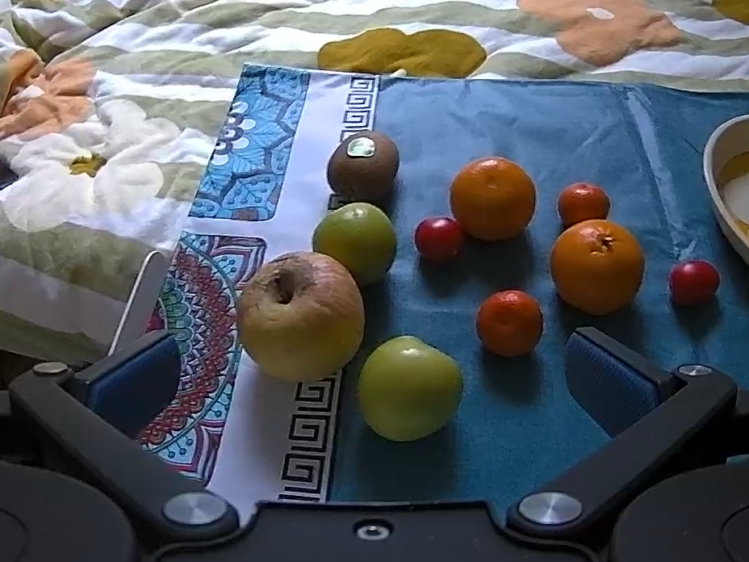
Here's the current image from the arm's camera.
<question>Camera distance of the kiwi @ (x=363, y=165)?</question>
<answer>Depth: 42.6 centimeters.</answer>
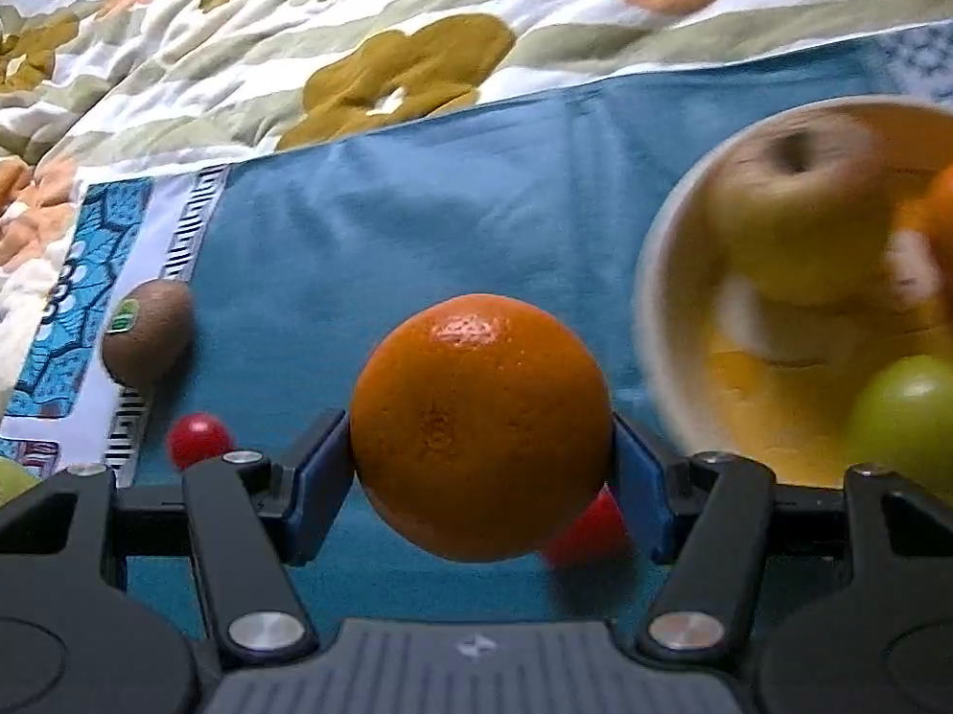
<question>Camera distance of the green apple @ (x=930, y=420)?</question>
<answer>Depth: 17.4 centimeters.</answer>
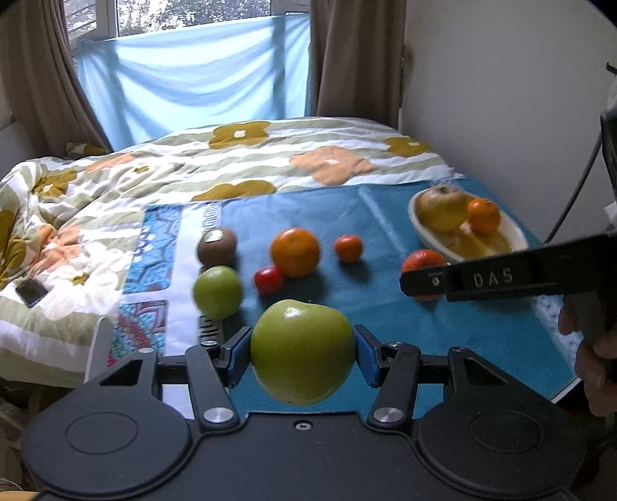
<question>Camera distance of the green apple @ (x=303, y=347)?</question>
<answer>Depth: 11.3 centimeters.</answer>
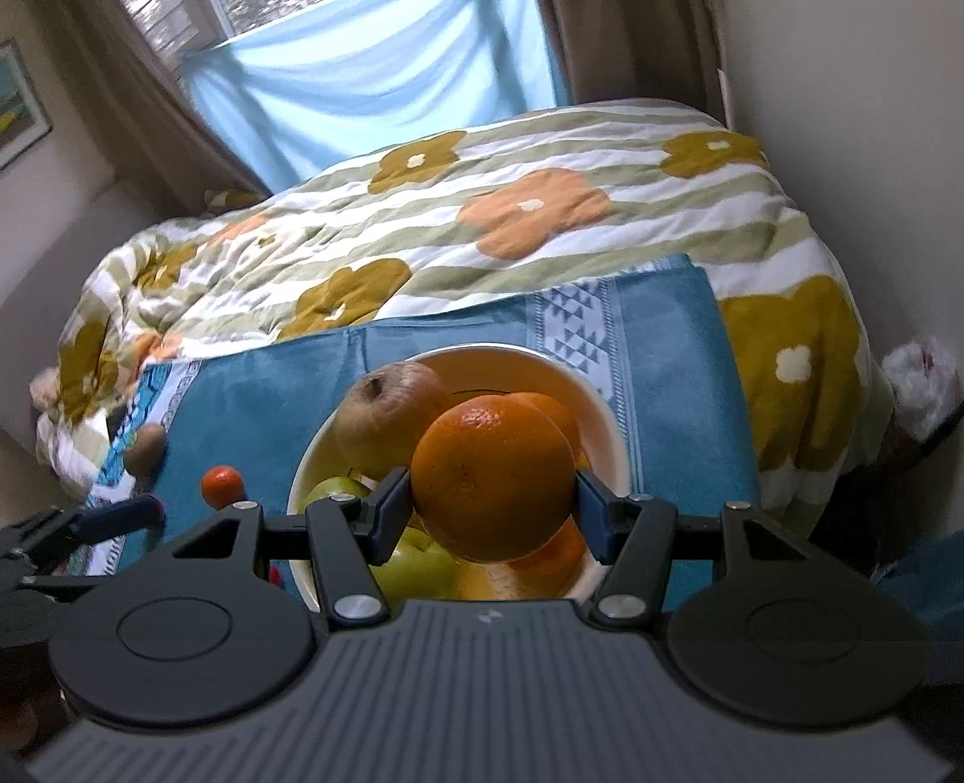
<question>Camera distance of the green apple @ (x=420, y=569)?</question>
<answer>Depth: 18.9 centimeters.</answer>
